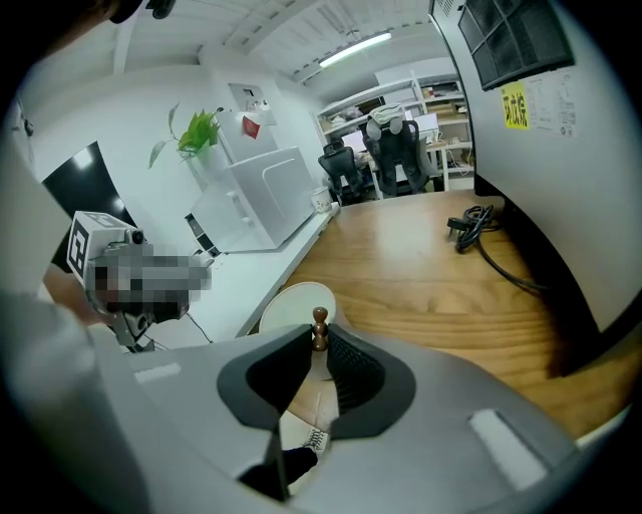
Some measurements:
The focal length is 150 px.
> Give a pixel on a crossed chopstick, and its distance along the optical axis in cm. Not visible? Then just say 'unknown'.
unknown
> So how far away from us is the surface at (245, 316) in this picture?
26.5cm
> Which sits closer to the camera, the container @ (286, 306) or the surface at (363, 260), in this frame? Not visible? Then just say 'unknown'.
the container @ (286, 306)
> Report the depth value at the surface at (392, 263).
26.8cm
